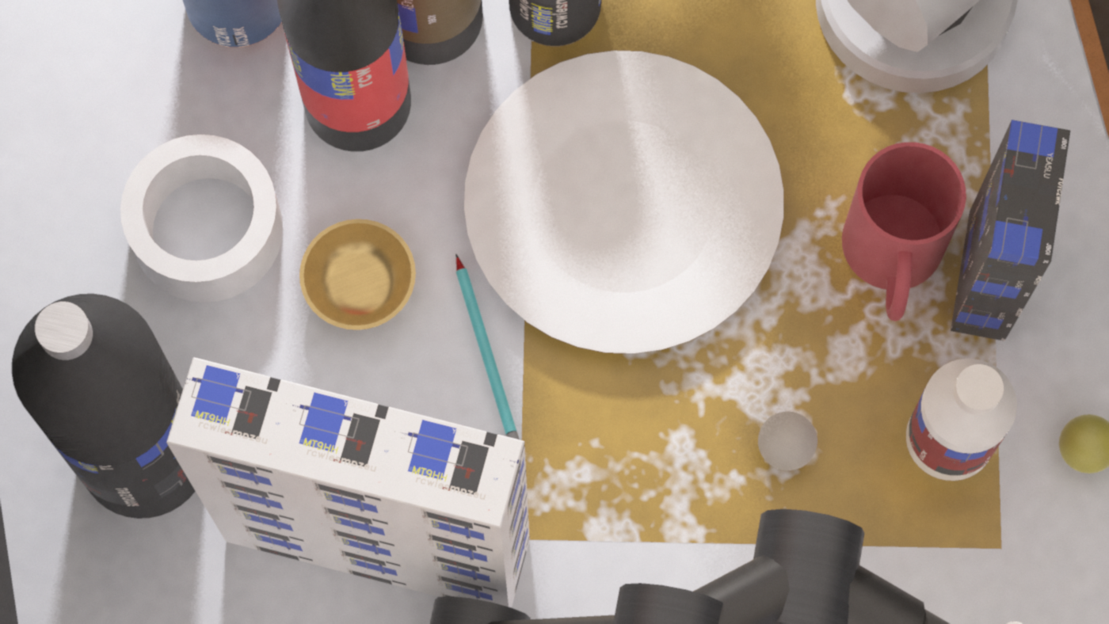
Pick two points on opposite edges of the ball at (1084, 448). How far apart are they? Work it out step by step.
Actual span ≈ 3.8 cm
Endpoints: (1084, 415), (1084, 472)
Span in the image = 472 - 415 = 57 px
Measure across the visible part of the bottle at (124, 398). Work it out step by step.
Actual span ≈ 8.5 cm
Endpoints: (50, 441), (174, 371)
Span in the image = sqrt((174 - 50)^2 + (441 - 371)^2) = 142 px
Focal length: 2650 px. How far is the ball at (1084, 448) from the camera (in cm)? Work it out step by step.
Distance from the camera = focal length * actual span / span in the image = 2650 * 3.8 / 57 = 176.7 cm
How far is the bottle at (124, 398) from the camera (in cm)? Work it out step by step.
Distance from the camera = focal length * actual span / span in the image = 2650 * 8.5 / 142 = 158.6 cm
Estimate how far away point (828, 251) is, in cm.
184.0
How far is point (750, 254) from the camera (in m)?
1.825
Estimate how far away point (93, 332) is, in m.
1.518
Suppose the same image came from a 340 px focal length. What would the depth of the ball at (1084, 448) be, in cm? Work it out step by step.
Distance from the camera = focal length * actual span / span in the image = 340 * 3.8 / 57 = 22.7 cm
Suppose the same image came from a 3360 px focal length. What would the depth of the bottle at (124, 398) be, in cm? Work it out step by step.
Distance from the camera = focal length * actual span / span in the image = 3360 * 8.5 / 142 = 201.1 cm
